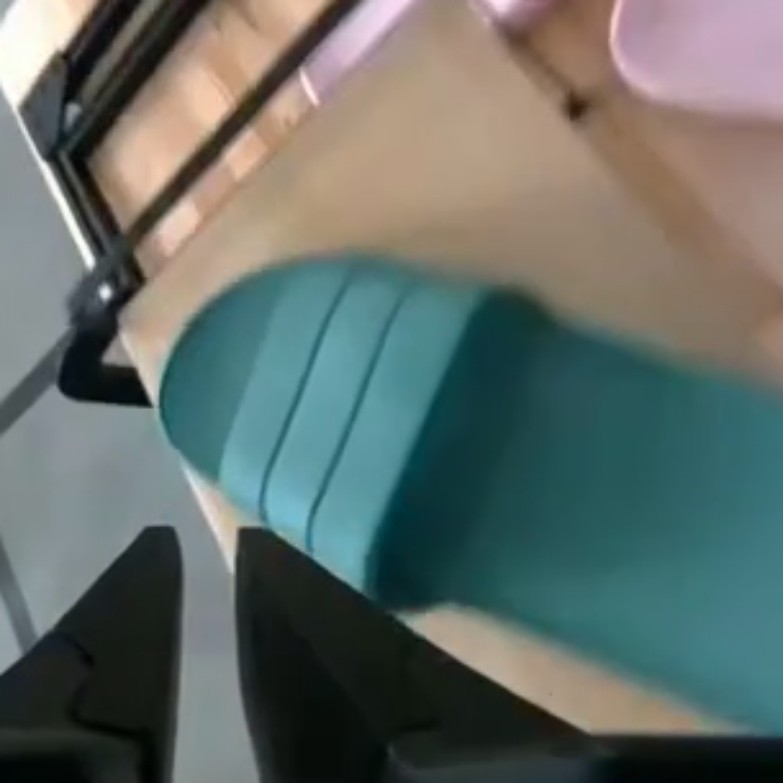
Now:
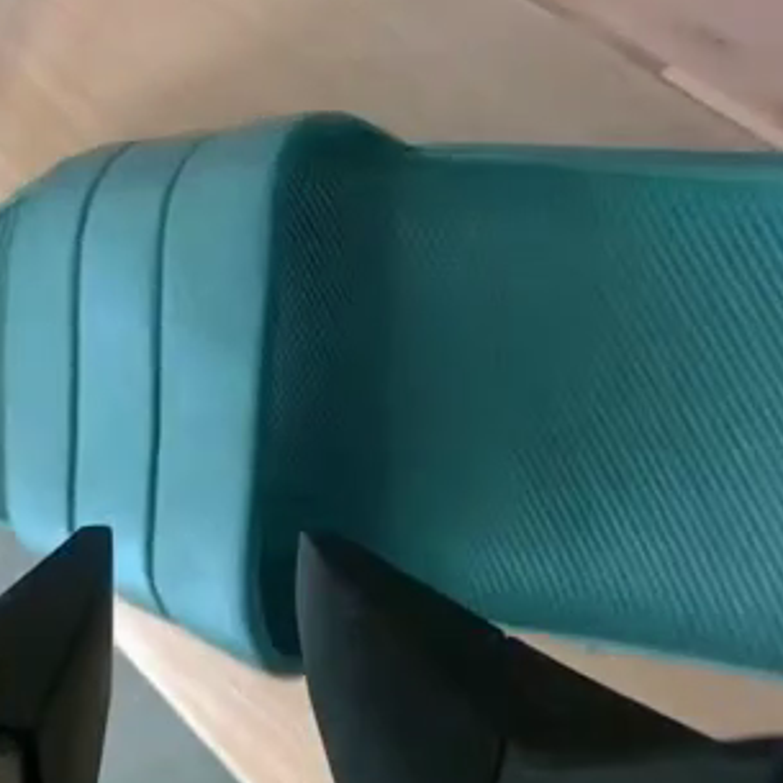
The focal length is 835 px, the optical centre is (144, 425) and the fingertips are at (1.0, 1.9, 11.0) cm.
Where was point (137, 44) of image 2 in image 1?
[403, 189]
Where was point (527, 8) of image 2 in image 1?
[672, 257]
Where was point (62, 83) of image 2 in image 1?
[341, 193]
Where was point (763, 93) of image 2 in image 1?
out of view
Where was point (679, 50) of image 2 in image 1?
out of view
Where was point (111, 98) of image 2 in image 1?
[376, 216]
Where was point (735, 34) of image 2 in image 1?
out of view
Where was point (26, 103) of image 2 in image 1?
[308, 202]
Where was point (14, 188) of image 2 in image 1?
[286, 254]
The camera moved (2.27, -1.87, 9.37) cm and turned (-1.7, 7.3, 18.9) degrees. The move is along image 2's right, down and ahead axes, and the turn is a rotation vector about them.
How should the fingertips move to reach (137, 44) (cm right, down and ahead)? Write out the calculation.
In image 1: (403, 189)
Lens distortion: small
Corrected for the turn = (403, 189) rotated by (1.7, -7.3, -18.9) degrees = (202, 115)
Parallax in y = 115 - 44 = 71 px
Pixels from centre = 115 - 425 = -310 px
Depth = (focal length * move down - pixels from centre * move ahead) / parallax = (835 * (-1.87) - (-310) * 9.37) / 71 = (-1561.45 - (-2904.7)) / 71 = 1343.25 / 71 = 18.9 cm
Right of the camera = (x - centre x) * depth / focal length = (137 - 144) * 18.9 / 835 = -0.2 cm
Down from the camera = (y - centre y) * depth / focal length = (44 - 425) * 18.9 / 835 = -8.6 cm
Offset = (right, down, depth) - fingertips = (-0.2, -8.6, 18.9) - (1.0, 1.9, 11.0) = (-1.2, -10.5, 7.9) cm
Between the fingers? no
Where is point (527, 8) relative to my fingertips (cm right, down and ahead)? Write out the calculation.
In image 1: (672, 257)
Lens distortion: small
Corrected for the turn = (672, 257) rotated by (1.7, -7.3, -18.9) degrees = (459, 106)
Parallax in y = 106 - 8 = 98 px
Pixels from centre = 106 - 425 = -319 px
Depth = (focal length * move down - pixels from centre * move ahead) / parallax = (835 * (-1.87) - (-319) * 9.37) / 98 = (-1561.45 - (-2989.03)) / 98 = 1427.58 / 98 = 14.6 cm
Right of the camera = (x - centre x) * depth / focal length = (527 - 144) * 14.6 / 835 = 6.7 cm
Down from the camera = (y - centre y) * depth / focal length = (8 - 425) * 14.6 / 835 = -7.3 cm
Offset = (right, down, depth) - fingertips = (6.7, -7.3, 14.6) - (1.0, 1.9, 11.0) = (5.7, -9.2, 3.6) cm
Between the fingers? no
